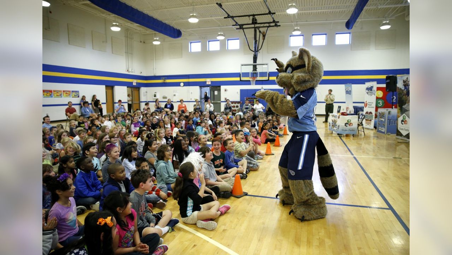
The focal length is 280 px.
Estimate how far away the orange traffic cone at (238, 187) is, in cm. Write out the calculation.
Endpoints: (235, 175), (244, 195)
Real span ≈ 35.1 cm
Span in the image = √((244 − 235)² + (195 − 175)²) = 22 px
Distance = focal length × real span / span in the image = 280 × 35.1 / 22 = 446.7 cm
